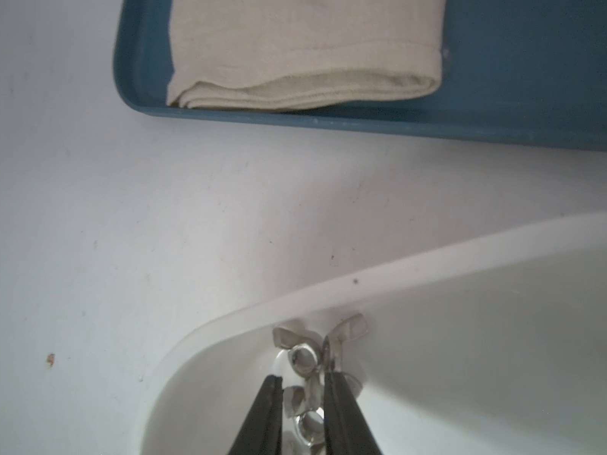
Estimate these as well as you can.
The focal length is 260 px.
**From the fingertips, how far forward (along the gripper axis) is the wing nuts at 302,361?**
0.7 in

